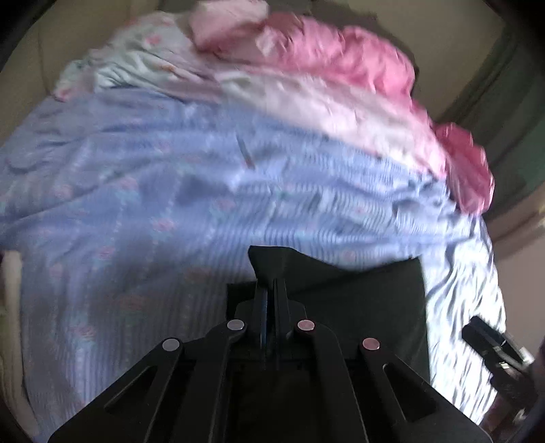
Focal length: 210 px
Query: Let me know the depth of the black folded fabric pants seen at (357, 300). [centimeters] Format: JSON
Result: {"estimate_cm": 17.4}
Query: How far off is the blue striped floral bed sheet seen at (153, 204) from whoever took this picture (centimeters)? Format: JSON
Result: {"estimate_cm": 18.1}
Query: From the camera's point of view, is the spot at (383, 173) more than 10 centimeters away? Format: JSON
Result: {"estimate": true}
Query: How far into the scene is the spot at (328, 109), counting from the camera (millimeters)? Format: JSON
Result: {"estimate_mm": 291}
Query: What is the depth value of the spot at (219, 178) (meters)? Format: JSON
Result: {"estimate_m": 0.185}
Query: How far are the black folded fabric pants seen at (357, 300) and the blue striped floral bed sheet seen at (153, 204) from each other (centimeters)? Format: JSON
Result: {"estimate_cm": 21.5}
